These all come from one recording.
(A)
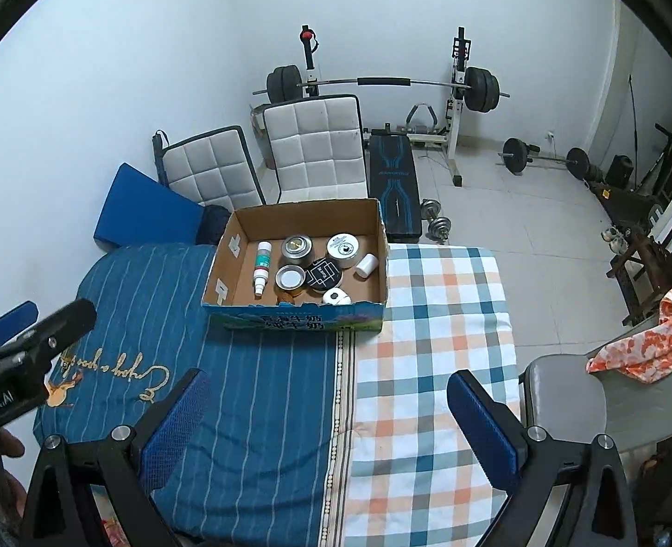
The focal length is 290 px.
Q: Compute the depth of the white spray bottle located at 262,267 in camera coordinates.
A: 61.2 centimetres
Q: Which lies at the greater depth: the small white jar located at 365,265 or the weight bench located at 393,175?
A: the weight bench
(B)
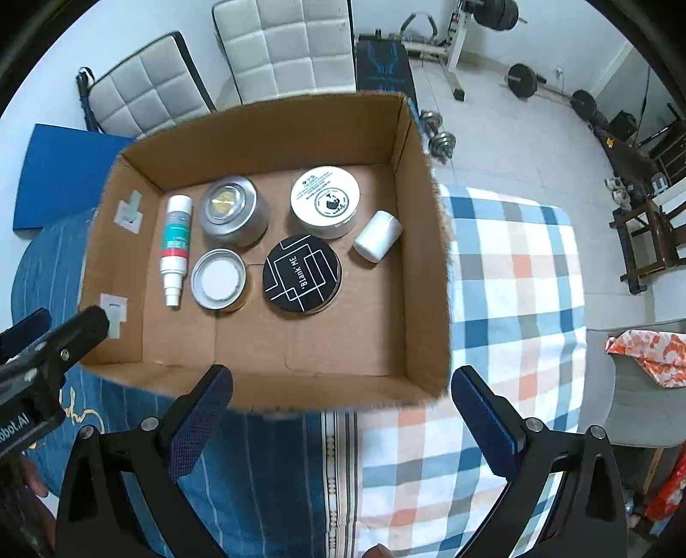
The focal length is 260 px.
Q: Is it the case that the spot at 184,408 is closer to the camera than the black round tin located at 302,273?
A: yes
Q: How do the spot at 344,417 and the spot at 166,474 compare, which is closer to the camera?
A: the spot at 166,474
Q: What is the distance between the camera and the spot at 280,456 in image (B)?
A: 24.1 centimetres
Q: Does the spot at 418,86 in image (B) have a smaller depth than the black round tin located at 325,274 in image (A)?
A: no
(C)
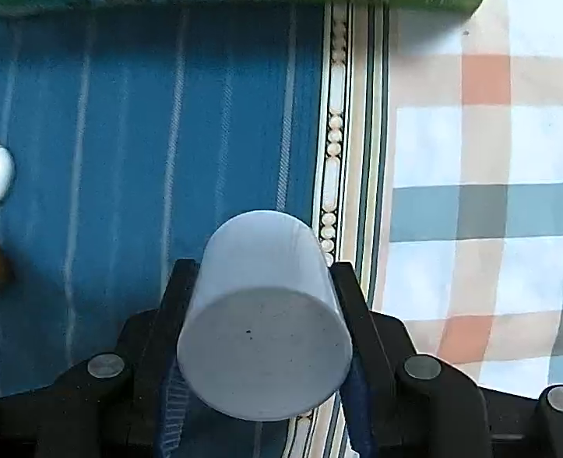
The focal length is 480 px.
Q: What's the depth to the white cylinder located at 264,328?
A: 8.4 centimetres
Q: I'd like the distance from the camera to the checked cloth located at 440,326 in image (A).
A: 52.4 centimetres
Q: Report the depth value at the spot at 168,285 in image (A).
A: 64.3 centimetres
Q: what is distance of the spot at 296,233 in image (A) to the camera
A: 67.0 centimetres
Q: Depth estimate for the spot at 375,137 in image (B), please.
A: 23.7 centimetres
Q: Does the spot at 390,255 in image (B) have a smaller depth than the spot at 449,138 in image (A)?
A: yes
